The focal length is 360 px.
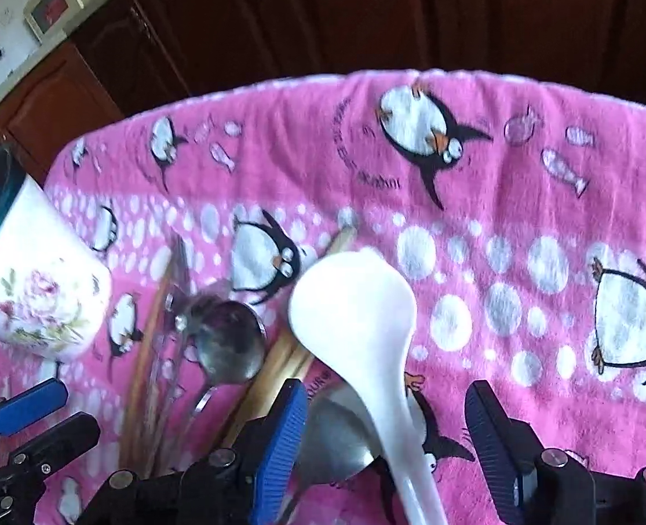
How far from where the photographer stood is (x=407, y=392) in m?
0.136

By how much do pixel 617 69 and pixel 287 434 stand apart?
0.863 metres

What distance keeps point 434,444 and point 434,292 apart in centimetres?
6.5

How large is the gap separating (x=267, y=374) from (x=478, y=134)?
0.145m

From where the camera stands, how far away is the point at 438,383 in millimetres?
133

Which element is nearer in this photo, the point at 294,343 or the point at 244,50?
the point at 294,343

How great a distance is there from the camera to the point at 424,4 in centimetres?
57.6

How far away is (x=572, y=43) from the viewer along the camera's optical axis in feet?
1.623

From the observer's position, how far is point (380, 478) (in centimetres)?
12.0

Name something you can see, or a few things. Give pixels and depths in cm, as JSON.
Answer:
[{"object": "white plastic rice spoon", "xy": [361, 316], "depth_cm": 15.1}, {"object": "steel spoon", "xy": [338, 446], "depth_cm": 13.0}]

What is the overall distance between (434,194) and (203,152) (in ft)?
0.504

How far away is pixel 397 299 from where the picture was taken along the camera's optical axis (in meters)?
0.153

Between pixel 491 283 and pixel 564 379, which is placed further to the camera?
pixel 491 283

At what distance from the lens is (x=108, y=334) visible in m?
0.219

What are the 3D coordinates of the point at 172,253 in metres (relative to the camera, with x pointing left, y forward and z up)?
(0.103, 0.230, 0.008)

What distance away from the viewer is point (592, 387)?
10.6 centimetres

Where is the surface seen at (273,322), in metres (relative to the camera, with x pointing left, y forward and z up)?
(0.025, 0.175, -0.029)

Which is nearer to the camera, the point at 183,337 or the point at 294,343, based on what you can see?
the point at 294,343
